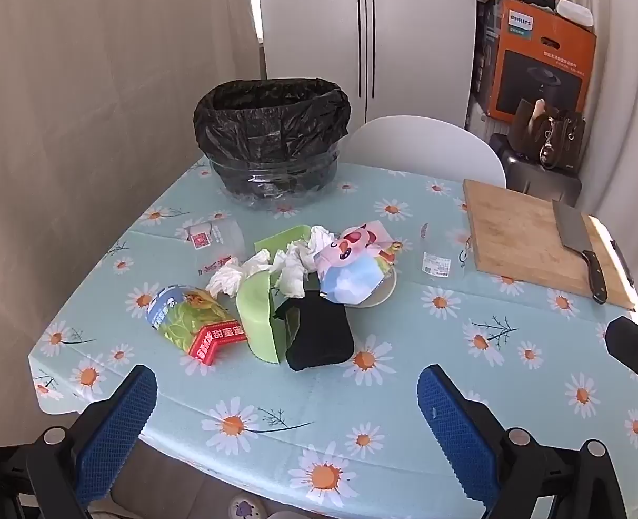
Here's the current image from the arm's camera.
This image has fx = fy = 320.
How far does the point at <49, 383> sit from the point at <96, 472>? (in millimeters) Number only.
491
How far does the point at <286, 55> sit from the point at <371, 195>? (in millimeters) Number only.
1197
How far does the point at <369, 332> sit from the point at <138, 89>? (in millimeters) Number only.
825
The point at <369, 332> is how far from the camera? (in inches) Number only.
14.6
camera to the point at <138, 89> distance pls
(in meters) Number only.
0.684
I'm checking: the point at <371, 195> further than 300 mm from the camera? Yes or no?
Yes
